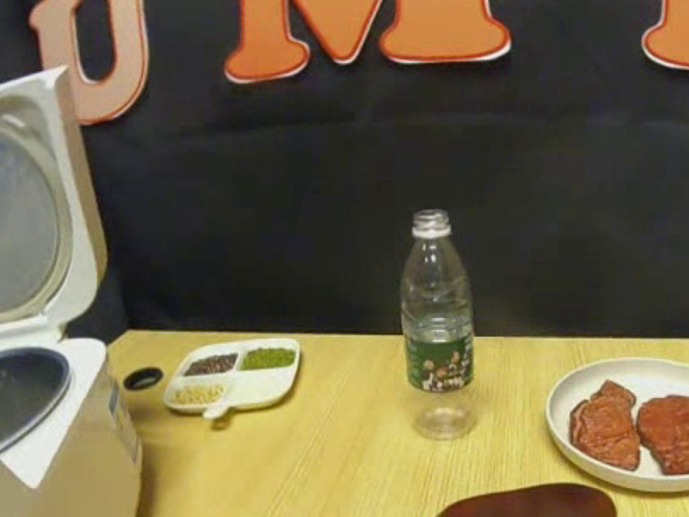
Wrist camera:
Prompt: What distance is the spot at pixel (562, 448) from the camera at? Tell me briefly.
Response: Estimated at 16.2 inches.

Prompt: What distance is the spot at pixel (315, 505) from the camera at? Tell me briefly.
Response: Estimated at 16.5 inches.

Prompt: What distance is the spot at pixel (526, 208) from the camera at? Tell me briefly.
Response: Estimated at 25.3 inches.

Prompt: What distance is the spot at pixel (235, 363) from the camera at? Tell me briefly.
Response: Estimated at 27.4 inches.

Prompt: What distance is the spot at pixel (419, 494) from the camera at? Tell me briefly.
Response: Estimated at 16.2 inches.

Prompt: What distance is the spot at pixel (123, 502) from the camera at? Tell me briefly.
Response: Estimated at 14.8 inches.

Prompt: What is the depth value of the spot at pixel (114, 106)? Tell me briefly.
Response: Around 28.3 inches.

